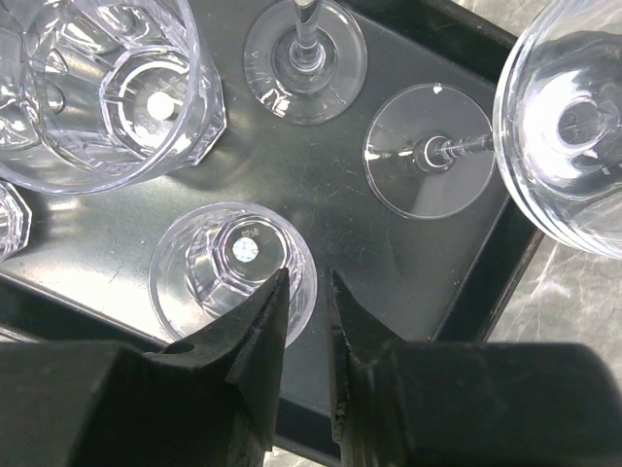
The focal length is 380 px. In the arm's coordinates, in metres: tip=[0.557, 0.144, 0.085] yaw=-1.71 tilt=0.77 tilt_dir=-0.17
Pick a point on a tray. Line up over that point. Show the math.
Tray: pixel (437, 279)
Where the gripper would land: (306, 252)
Offset right in the image ~ 0.075 m
Offset up in the image ~ -0.016 m
Image right, in the arm's axes = (cos(yaw), sin(yaw)) = (cos(-1.71), sin(-1.71)) = (-0.139, -0.990)
Image up, in the arm's axes = (-sin(yaw), cos(yaw)) = (0.990, -0.139)
Move = offset right * image right + offset up * image up = 0.075 * (-0.139, -0.990) + (-0.016) * (0.990, -0.139) = (-0.026, -0.072) m
Target = tip + move = (0.557, 0.144) + (-0.026, -0.072) = (0.531, 0.072) m
Distance to move = sqrt((-0.026)**2 + (-0.072)**2) = 0.077 m
Lined up to begin with (within 0.02 m)? 0.077 >= 0.02, so no
